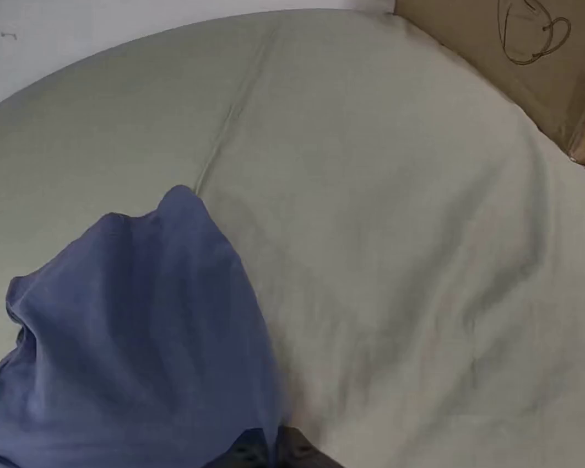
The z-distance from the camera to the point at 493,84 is 14.6 inches.
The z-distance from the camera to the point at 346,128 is 10.2 inches.
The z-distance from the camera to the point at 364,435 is 4.5 inches.
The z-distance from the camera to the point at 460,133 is 10.5 inches.
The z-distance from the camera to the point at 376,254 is 7.0 inches.
